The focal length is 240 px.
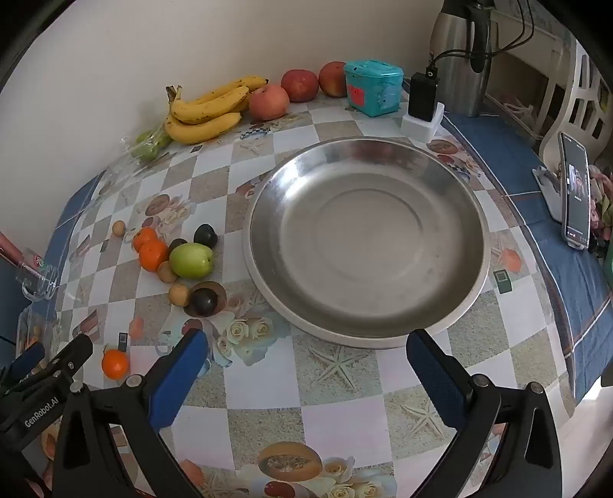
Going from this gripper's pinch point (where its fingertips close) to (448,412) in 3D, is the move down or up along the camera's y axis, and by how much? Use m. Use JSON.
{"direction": "down", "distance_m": 0.018}

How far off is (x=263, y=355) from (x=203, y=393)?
0.237ft

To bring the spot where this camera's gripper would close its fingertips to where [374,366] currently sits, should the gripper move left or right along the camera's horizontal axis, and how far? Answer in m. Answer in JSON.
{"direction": "right", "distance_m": 0.055}

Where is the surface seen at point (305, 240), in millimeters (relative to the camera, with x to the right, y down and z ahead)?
(0, -23, 236)

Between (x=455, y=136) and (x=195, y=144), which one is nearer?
(x=455, y=136)

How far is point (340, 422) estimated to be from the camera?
0.508 feet

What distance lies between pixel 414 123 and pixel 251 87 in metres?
0.305

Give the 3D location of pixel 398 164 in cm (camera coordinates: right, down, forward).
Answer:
(11.2, -11.9, 24.9)

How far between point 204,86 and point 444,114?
50.5 centimetres

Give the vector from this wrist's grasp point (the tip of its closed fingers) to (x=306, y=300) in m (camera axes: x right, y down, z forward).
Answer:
(0.000, -0.004, 0.074)

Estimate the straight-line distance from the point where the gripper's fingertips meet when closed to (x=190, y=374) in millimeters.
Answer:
68

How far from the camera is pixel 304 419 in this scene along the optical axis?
160 millimetres

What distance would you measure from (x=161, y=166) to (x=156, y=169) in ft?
0.051

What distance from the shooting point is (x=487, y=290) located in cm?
17.8

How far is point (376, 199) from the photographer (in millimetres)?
246

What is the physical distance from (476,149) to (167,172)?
1.724 ft

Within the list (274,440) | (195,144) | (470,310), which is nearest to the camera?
(274,440)

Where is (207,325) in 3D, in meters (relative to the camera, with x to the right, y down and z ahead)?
(-0.096, 0.061, 0.211)

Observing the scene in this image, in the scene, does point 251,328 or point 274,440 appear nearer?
point 274,440

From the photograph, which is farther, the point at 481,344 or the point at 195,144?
the point at 195,144

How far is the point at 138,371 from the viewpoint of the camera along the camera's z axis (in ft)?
0.642

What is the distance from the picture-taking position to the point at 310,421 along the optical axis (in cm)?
15.9

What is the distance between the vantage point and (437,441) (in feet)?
0.425

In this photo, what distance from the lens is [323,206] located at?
251 millimetres

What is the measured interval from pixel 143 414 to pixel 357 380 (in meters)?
0.160

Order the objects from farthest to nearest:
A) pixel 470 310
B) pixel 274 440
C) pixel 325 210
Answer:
1. pixel 325 210
2. pixel 470 310
3. pixel 274 440

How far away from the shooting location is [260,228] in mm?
226
